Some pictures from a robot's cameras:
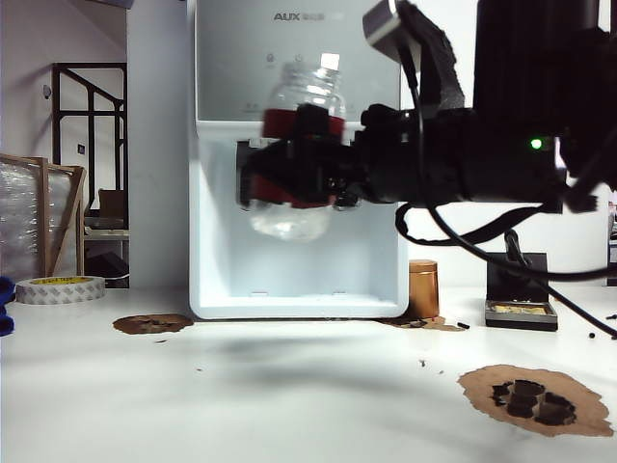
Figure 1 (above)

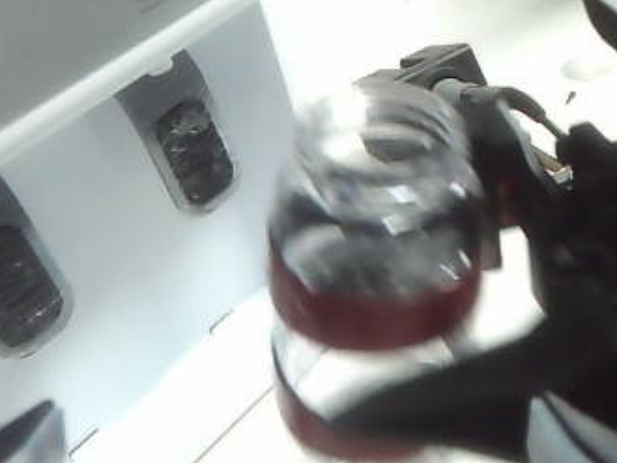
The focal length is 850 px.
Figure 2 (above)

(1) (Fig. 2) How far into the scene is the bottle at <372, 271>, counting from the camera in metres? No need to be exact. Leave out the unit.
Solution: 0.21
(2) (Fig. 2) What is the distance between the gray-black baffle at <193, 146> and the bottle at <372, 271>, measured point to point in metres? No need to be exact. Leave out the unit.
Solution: 0.20
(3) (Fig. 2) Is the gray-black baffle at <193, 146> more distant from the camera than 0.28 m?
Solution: yep
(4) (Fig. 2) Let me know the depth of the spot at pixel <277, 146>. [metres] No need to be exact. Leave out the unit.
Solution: 0.47
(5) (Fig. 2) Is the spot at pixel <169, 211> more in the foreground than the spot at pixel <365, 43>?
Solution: yep
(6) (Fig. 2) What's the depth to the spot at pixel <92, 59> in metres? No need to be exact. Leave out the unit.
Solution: 0.33
